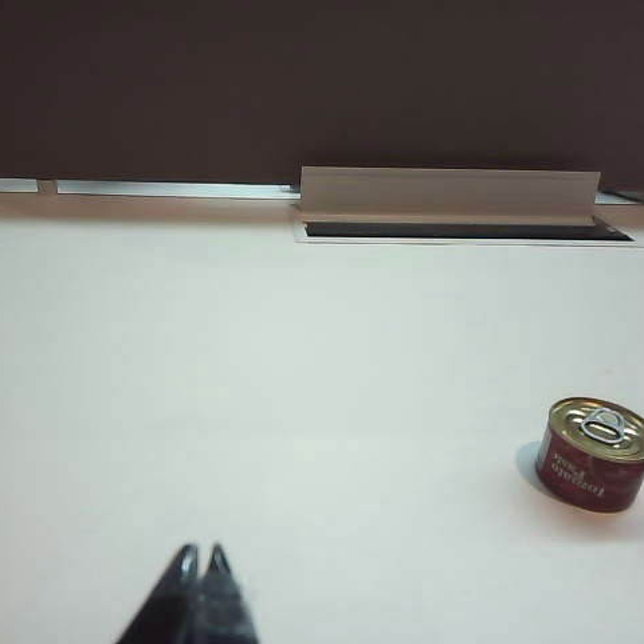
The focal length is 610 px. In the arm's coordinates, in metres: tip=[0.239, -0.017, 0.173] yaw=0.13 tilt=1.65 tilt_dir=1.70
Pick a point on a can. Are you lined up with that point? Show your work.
Can: pixel (597, 450)
Spot straight below the gripper: below the image
Gap right in the image ≈ 0.185 m
Gap up in the image ≈ 0.192 m
Image right, in the arm's axes = (cos(yaw), sin(yaw)) = (cos(0.13), sin(0.13)) = (0.992, 0.130)
Image up, in the arm's axes = (-sin(yaw), cos(yaw)) = (-0.130, 0.992)
Move = gap right × image right + gap up × image up = 0.185 × (0.992, 0.130) + 0.192 × (-0.130, 0.992) = (0.159, 0.215) m
Target = tip + move = (0.239, -0.017) + (0.159, 0.215) = (0.398, 0.198) m
Distance to move = √(0.159² + 0.215²) = 0.267 m
Lined up (within 0.02 m)? 0.267 ≥ 0.02, so no
